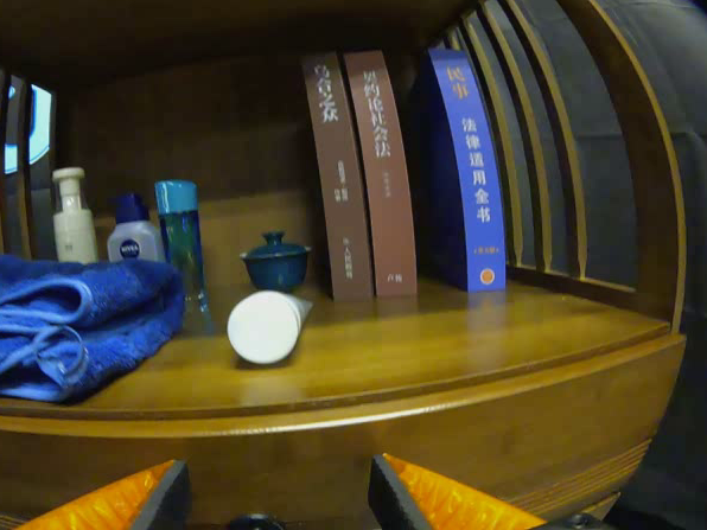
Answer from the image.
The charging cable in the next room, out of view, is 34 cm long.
Tell me the distance from the camera to the dark lidded cup at <275, 265>.
approx. 36.6cm
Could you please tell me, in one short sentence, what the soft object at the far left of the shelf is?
It is a blue towel.
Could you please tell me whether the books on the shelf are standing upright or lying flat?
Standing upright
The white bottle at <74, 215> — depth?
approx. 32.2cm
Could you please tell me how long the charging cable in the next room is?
34 cm
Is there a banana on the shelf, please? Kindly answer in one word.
No
